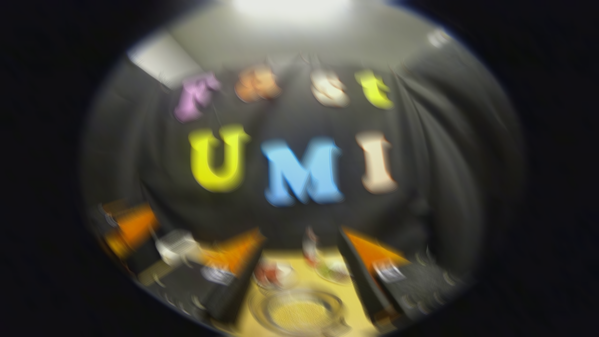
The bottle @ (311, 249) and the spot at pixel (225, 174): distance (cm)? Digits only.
57.0
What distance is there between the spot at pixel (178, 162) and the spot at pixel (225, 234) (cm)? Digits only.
54.4
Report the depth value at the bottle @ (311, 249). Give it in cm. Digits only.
56.9
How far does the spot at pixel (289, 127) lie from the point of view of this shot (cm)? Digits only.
72.1
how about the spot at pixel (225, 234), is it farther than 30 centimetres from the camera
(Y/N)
Y
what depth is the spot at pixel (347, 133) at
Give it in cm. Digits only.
72.1
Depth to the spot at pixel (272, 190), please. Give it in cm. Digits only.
71.4
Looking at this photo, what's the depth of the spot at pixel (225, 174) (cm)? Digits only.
67.7
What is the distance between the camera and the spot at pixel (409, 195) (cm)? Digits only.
67.9
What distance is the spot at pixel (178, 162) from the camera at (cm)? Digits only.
65.5
